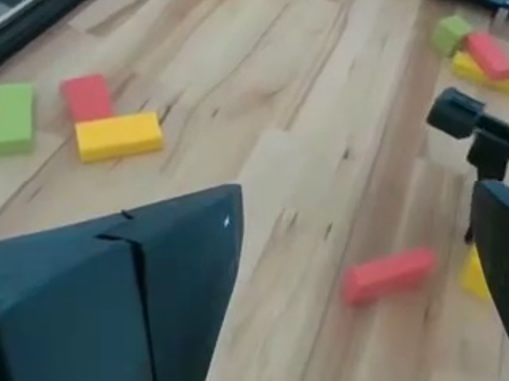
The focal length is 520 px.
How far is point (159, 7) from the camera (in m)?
0.534
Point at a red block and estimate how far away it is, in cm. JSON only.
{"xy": [389, 276], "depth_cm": 34.3}
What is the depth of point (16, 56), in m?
0.449
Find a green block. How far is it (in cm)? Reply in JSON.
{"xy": [12, 96], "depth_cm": 39.9}
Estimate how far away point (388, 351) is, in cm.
33.4
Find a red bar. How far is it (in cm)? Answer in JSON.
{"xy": [87, 92], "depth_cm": 41.4}
